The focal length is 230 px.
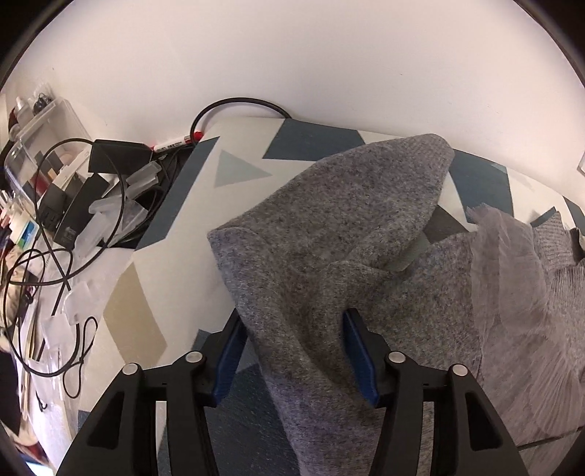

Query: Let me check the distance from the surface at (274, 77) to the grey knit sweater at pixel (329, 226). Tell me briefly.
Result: Roughly 19.0 cm.
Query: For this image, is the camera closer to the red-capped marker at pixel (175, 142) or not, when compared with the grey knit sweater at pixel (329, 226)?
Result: No
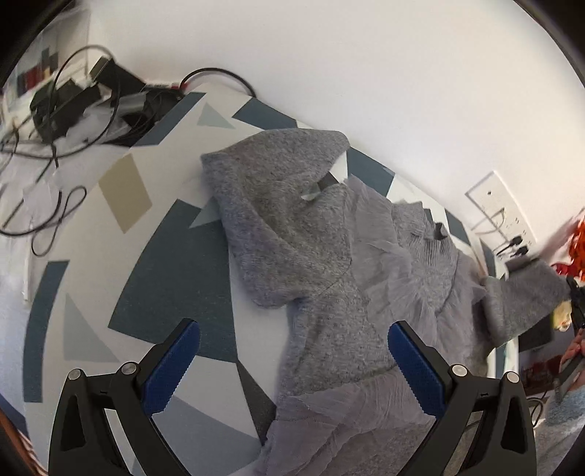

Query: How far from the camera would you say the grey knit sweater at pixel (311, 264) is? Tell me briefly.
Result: About 20.4 cm from the camera.
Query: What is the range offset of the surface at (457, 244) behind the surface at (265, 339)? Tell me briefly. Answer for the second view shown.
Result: 18.4 cm more distance.
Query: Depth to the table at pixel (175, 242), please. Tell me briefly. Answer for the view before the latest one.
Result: About 16.2 cm.
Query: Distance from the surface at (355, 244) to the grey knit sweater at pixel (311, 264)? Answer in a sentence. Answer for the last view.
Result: It's about 6.2 cm.
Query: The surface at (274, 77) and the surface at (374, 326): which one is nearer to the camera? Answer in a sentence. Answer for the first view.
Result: It's the surface at (374, 326).
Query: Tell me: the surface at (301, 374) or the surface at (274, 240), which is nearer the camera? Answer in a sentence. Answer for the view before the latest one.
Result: Pretty sure it's the surface at (301, 374).
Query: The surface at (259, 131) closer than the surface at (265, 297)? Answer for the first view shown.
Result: No
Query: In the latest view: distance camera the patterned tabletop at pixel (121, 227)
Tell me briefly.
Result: 15.4 cm or so.
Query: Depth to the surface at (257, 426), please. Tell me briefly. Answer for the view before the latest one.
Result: Around 9.6 cm.
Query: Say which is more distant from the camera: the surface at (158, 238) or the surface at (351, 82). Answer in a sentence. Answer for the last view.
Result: The surface at (351, 82), it's more distant.
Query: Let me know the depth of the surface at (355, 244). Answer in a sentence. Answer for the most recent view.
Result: The camera is 23.5 cm from the surface at (355, 244).
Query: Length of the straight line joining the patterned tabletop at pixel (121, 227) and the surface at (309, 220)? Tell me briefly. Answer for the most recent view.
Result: Around 18.1 cm.
